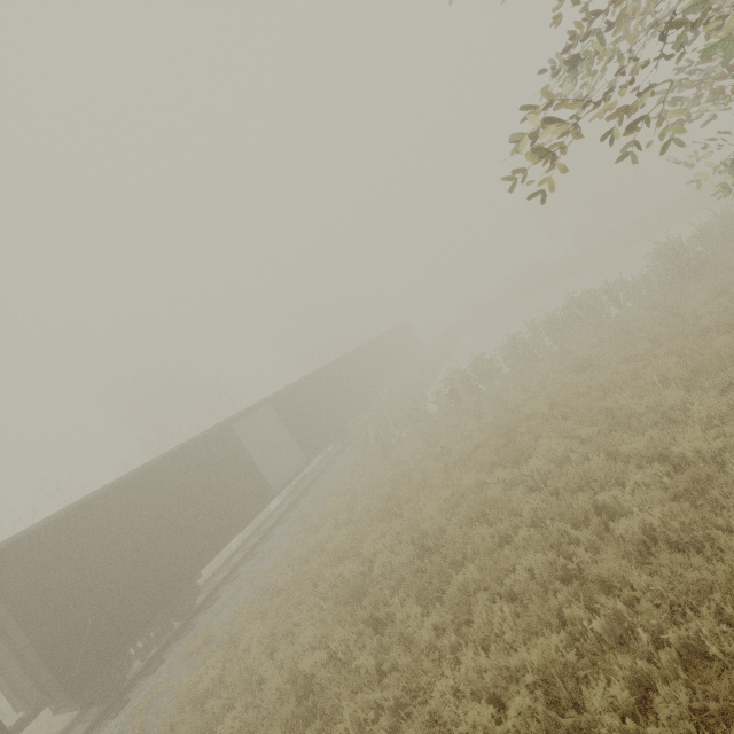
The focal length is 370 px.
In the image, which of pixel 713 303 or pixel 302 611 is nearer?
pixel 302 611

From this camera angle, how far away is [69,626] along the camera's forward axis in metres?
8.59

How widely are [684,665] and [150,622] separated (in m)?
12.1

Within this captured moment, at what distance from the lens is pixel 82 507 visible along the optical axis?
9.88 m

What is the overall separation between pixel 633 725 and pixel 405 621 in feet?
12.7

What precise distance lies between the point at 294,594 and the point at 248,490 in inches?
211

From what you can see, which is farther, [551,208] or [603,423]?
[551,208]

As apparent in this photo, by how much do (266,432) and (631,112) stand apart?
66.6 ft

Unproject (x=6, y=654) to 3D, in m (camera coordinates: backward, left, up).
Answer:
(-8.72, 8.57, -6.83)

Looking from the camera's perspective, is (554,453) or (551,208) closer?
(554,453)

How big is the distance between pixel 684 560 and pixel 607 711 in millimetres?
1892

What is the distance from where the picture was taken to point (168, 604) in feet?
35.6

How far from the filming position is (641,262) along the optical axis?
82.4 feet

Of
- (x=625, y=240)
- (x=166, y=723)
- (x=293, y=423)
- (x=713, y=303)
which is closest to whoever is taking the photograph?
(x=166, y=723)

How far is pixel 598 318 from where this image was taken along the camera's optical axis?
51.4 feet

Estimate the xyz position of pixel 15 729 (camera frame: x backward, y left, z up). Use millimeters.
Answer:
(-8227, 7880, -8137)

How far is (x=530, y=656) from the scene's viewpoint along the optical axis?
4.64 metres

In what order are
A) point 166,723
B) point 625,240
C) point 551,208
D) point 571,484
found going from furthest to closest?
point 551,208 > point 625,240 > point 166,723 > point 571,484

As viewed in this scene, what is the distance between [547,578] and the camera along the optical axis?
5445 mm

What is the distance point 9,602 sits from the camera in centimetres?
806
